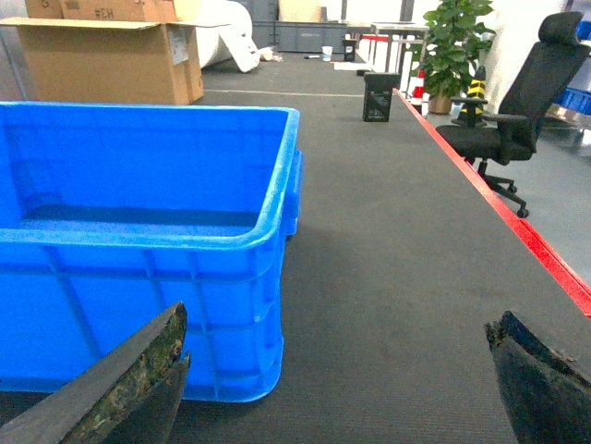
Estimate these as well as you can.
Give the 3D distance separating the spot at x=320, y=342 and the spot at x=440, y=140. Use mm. Estimated: 770 mm.
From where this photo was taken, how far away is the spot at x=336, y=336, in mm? The depth is 377 mm.
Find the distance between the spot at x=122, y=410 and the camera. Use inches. Its depth is about 2.6 in.
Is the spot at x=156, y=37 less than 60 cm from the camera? No.
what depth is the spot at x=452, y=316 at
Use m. Around 0.405 m.
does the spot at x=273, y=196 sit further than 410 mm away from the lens No.
